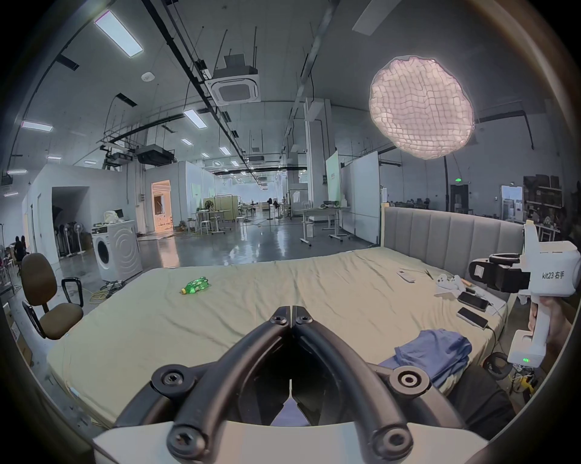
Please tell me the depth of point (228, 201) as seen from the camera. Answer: 689.2 centimetres
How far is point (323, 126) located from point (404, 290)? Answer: 702.8 centimetres
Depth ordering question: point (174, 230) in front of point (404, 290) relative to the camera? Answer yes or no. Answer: no
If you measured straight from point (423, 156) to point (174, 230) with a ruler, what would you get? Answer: 798.8 centimetres
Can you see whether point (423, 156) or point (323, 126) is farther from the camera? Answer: point (323, 126)
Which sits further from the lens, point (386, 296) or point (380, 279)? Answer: point (380, 279)
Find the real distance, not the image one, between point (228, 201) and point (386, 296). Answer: 712.2 centimetres
